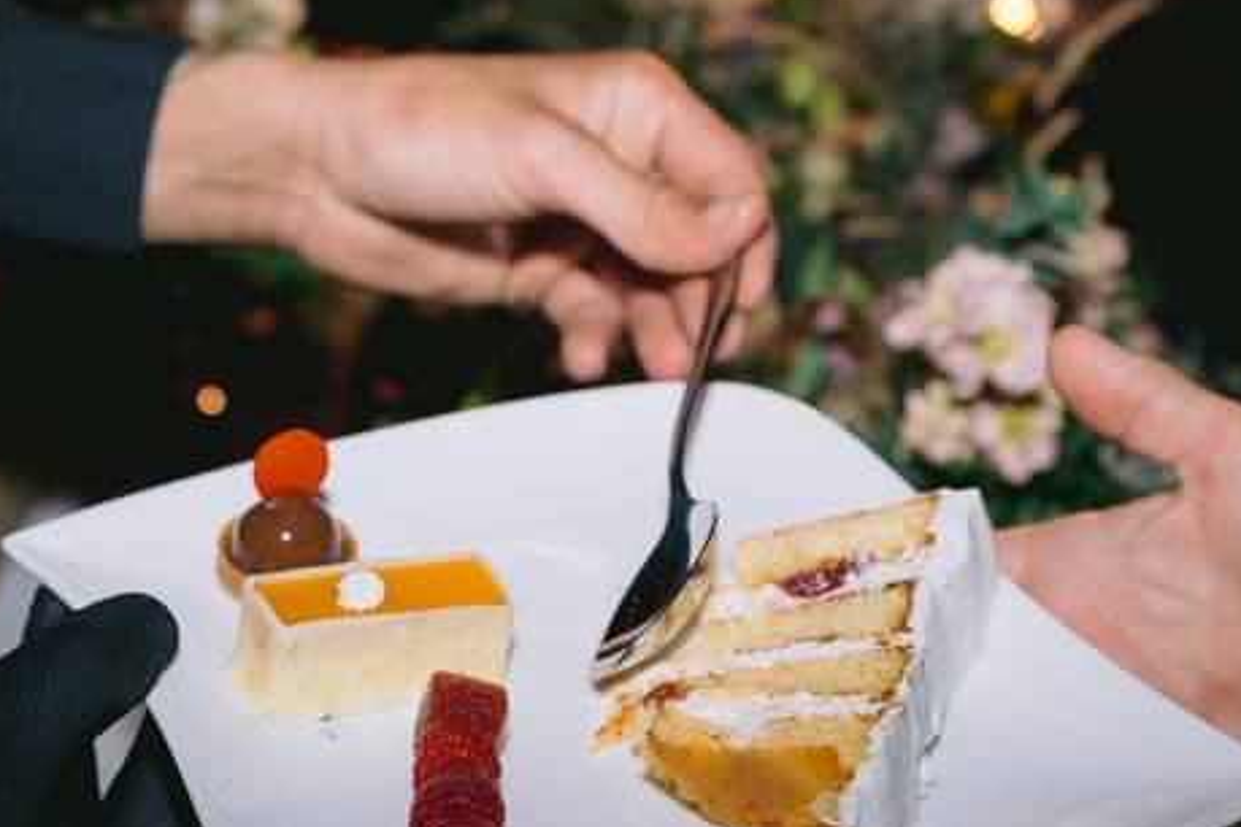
(1) Give the depth of the strawberry skewer seen at <458, 812> relative to the camera. Answer in a sentence.
Solution: It's roughly 42 cm from the lens.
(2) Give the depth of the metal spoon seen at <682, 525> relative to the camera. Answer in a sentence.
Solution: It's roughly 53 cm from the lens.
(3) Give the depth of point <455, 517> relative to the camera. Answer in a sentence.
Solution: It's roughly 55 cm from the lens.
(4) Give the depth of the slice of layered cake seen at <820, 677> relative to the camera. Answer in a sentence.
Solution: It's roughly 48 cm from the lens.
(5) Give the depth of point <1131, 390> relative to the camera. Answer in a sentence.
Solution: It's roughly 55 cm from the lens.
(6) Give the depth of the custard square dessert seen at <366, 633> relative to the camera. Answer in a sentence.
Solution: It's roughly 46 cm from the lens.
(7) Distance of point <604, 741> from the lens? Tell me briefly.
Solution: Depth: 48 cm.
